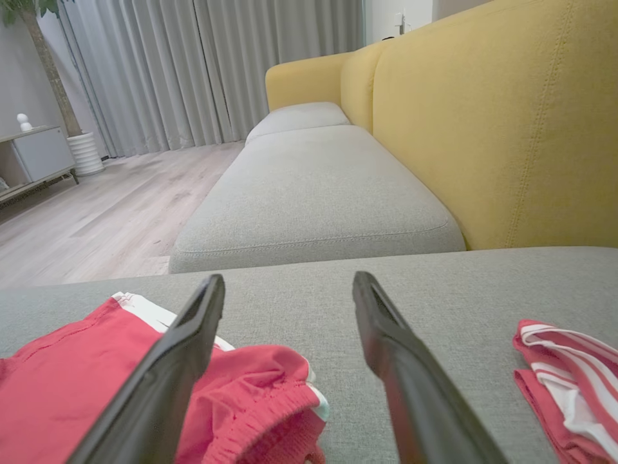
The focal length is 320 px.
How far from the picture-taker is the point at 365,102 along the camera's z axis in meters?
1.559

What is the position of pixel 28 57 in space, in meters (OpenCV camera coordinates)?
(-2.444, -1.534, 2.617)

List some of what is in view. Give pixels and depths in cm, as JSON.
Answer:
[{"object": "garment", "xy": [84, 387], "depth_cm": 21.6}]

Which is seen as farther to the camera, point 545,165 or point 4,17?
point 4,17

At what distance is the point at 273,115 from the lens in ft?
7.355

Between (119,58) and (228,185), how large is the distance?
3394mm

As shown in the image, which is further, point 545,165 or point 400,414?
point 545,165

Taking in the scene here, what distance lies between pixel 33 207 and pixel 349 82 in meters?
2.411

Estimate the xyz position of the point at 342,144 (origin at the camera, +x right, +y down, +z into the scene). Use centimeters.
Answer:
(10.9, -29.3, 110.6)

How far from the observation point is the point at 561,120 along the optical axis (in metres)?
0.438

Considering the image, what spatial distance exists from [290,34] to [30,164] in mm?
2551

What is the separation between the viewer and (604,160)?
440 mm

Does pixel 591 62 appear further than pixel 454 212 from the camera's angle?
No

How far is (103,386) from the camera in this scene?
0.215 m

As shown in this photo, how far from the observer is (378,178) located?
754 millimetres

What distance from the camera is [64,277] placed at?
47.28 inches

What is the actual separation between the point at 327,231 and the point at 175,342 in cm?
49.8

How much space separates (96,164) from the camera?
293.5 cm
